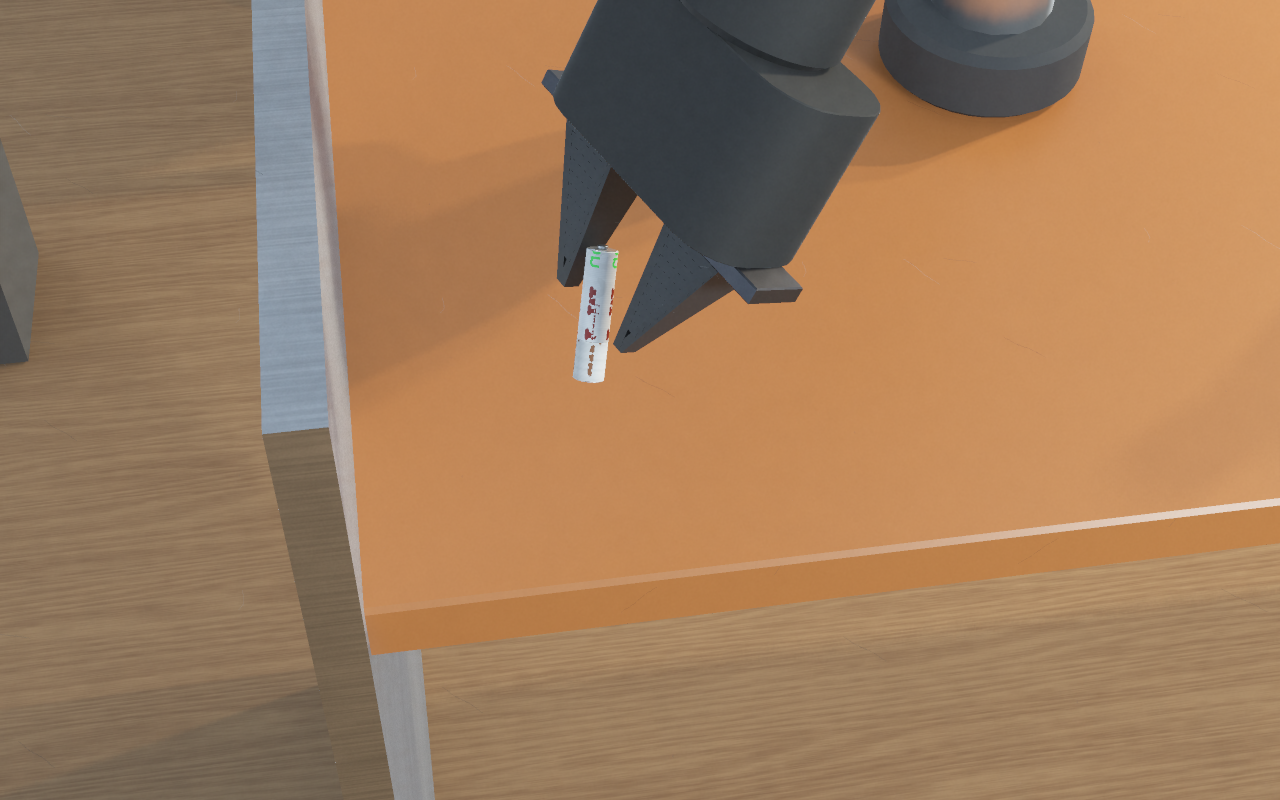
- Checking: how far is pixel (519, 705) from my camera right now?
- 1542 mm
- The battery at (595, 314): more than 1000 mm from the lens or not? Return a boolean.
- false
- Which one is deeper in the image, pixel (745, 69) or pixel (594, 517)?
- pixel (594, 517)
